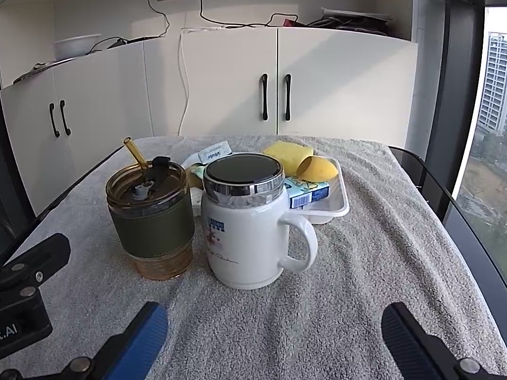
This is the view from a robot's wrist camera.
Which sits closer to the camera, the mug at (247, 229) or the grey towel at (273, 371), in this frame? the grey towel
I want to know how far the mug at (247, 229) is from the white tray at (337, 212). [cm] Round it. roughly 15 cm
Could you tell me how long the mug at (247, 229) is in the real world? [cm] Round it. roughly 14 cm
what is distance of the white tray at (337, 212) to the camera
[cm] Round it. roughly 36 cm
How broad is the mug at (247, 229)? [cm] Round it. roughly 9 cm
